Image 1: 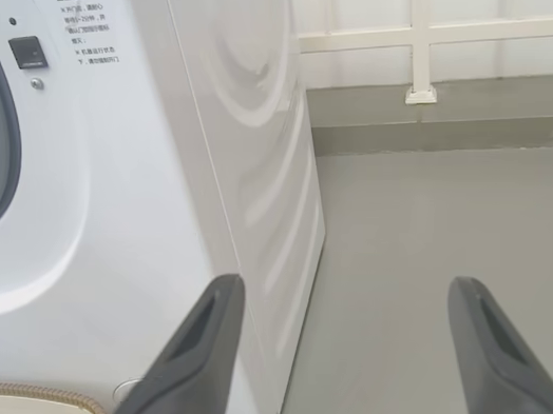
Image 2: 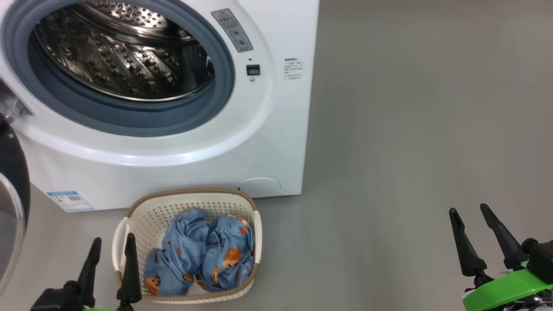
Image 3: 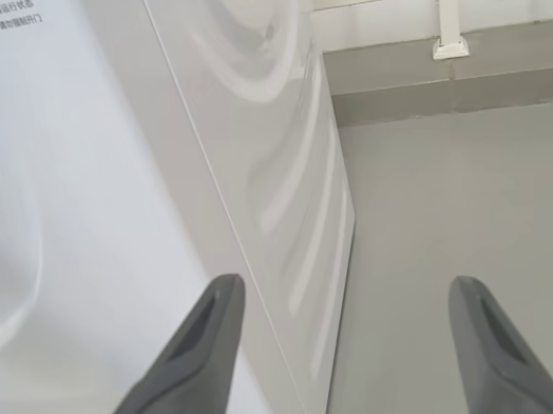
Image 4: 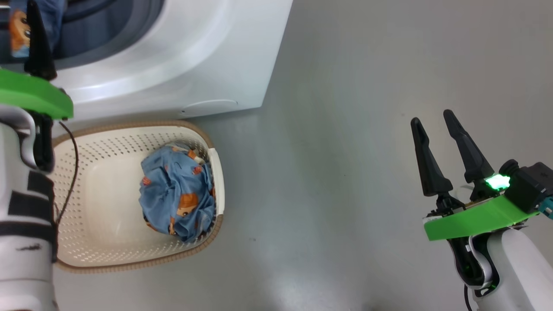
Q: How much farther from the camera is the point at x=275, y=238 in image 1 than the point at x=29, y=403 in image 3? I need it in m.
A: 0.173m.
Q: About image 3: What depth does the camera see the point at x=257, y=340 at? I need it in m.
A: 0.376m.
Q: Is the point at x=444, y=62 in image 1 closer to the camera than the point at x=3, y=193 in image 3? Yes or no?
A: No.
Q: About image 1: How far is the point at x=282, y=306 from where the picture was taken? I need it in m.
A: 0.642m.
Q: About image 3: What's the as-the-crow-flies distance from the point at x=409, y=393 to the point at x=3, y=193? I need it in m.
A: 0.436m.
